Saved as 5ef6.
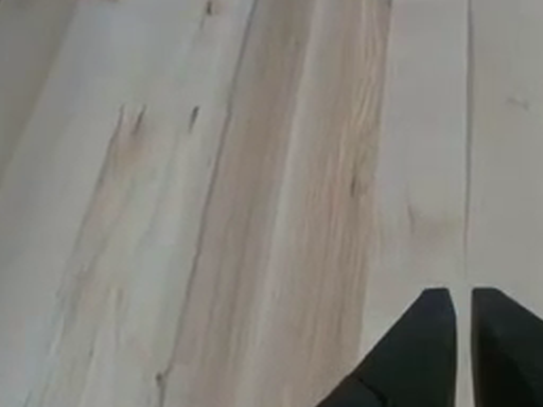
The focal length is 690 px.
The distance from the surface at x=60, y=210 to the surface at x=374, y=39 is 7.2 inches.
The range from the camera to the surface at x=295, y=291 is 12.0 inches.
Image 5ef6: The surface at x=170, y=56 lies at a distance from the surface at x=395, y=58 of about 4.8 inches.
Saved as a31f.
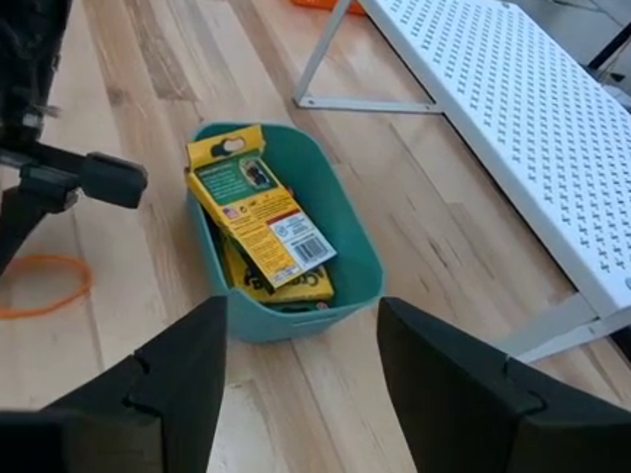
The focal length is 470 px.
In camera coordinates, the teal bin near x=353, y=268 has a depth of 13.2 inches.
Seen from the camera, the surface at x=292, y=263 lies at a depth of 12.3 inches.
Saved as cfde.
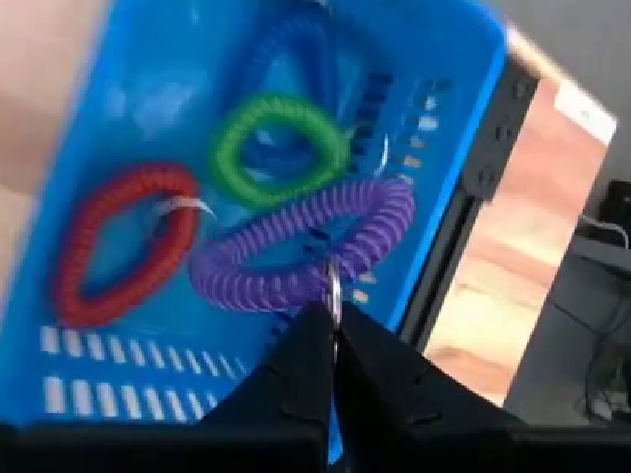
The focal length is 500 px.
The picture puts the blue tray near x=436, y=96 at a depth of 6.8 inches.
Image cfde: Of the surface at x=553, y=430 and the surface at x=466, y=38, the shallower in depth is the surface at x=553, y=430.
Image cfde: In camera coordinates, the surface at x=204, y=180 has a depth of 6.8 inches.
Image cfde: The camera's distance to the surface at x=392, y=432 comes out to 2.5 inches.
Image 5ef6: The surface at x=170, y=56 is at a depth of 15.1 inches.
